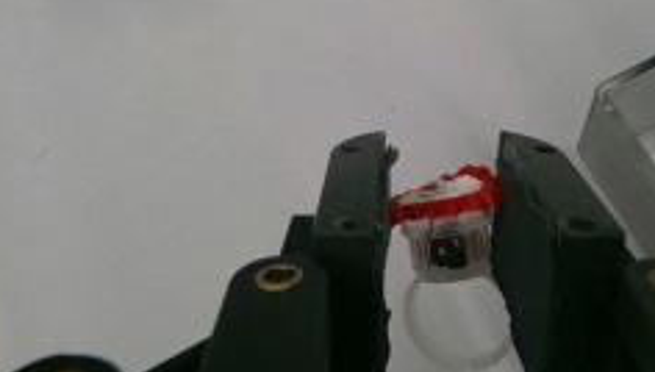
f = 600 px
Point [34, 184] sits 19 centimeters from the camera.
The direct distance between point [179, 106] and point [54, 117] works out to 4 centimeters.
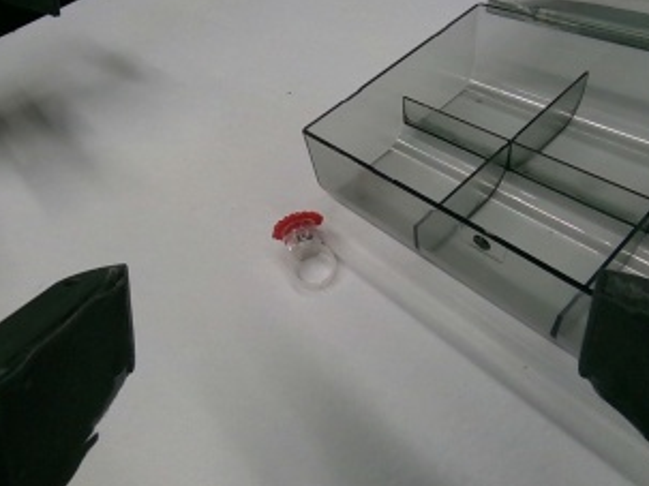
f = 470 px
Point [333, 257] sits 21 centimeters from the camera.
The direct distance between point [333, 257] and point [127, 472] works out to 12 centimeters.
